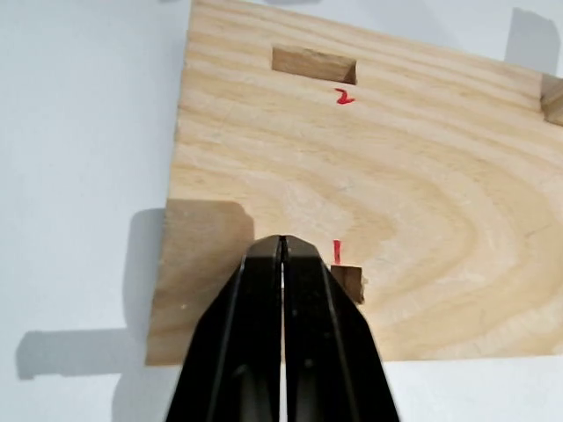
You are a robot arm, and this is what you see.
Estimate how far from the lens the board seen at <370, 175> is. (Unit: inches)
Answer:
Roughly 4.7 in.
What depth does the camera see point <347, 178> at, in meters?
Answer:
Roughly 0.117 m.
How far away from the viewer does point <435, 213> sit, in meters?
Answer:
Roughly 0.119 m.
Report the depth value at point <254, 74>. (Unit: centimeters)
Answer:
Roughly 12.1 cm.
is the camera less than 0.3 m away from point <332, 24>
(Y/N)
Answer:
Y.
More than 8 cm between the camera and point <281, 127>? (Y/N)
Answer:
Y.
